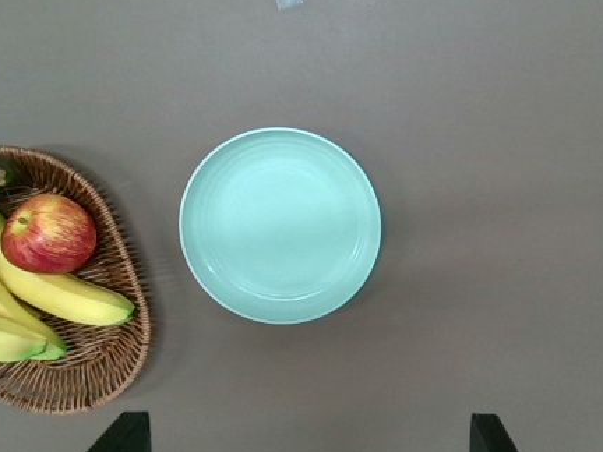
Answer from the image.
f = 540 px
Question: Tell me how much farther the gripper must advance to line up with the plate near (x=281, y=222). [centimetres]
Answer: 38.9 cm

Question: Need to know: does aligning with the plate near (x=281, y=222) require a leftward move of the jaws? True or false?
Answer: true

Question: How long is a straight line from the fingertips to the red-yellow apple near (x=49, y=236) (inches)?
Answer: 16.0 in

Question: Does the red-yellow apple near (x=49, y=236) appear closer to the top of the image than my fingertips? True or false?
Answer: true

